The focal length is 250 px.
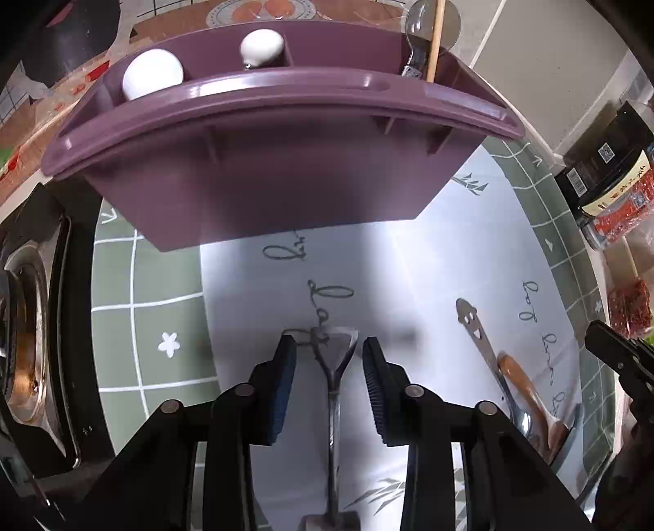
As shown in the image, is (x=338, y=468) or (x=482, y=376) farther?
(x=482, y=376)

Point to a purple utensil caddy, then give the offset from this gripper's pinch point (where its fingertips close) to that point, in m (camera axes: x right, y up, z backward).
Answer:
(286, 163), offset (-0.016, 0.079, 0.039)

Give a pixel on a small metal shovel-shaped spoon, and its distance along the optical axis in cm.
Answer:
[333,409], 12.0 cm

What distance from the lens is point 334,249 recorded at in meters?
0.154

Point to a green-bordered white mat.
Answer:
[155,311]

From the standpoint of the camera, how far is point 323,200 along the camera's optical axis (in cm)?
12.7

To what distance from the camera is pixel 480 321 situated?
150 millimetres

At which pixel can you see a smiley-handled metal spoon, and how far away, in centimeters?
(486,350), 14.3 centimeters

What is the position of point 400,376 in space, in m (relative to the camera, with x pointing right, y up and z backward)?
(0.028, -0.038, -0.088)

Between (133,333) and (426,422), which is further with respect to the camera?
(133,333)

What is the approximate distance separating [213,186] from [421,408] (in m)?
0.115

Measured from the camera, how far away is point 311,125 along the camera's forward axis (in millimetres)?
73

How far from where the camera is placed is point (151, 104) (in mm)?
44

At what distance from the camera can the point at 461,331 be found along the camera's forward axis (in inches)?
5.72

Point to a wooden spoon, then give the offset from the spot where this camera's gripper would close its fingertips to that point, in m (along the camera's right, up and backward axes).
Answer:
(527, 392), offset (0.149, -0.052, 0.003)

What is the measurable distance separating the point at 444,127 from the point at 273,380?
0.118m

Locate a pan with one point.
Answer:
[25, 347]

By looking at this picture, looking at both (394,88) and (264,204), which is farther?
(264,204)

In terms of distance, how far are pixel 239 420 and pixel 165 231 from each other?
0.347 ft

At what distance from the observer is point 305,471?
10.4 cm

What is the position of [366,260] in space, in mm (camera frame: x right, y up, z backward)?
(24, 10, -154)

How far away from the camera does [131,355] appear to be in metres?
0.106

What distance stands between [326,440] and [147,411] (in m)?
0.101
